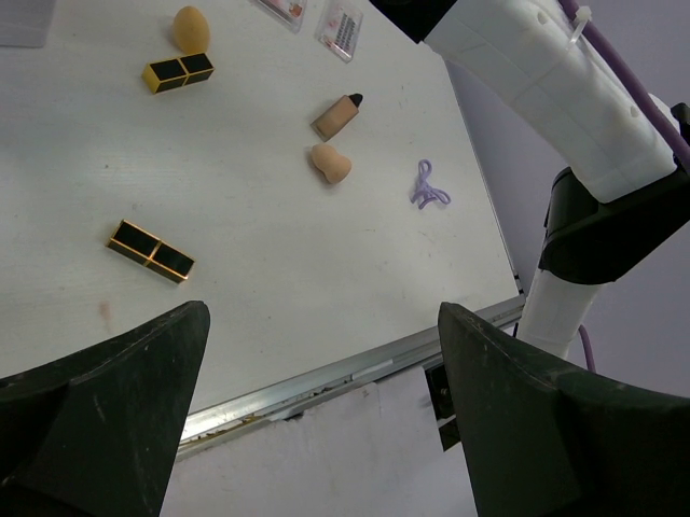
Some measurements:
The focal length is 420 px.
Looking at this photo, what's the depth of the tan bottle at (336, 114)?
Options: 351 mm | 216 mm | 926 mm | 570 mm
570 mm
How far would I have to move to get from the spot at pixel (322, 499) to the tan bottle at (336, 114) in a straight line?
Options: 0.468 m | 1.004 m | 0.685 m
0.468 m
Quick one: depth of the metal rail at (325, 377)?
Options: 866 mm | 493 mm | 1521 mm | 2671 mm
493 mm
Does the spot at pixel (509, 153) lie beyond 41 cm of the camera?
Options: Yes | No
Yes
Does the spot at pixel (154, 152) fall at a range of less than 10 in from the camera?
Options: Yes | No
No
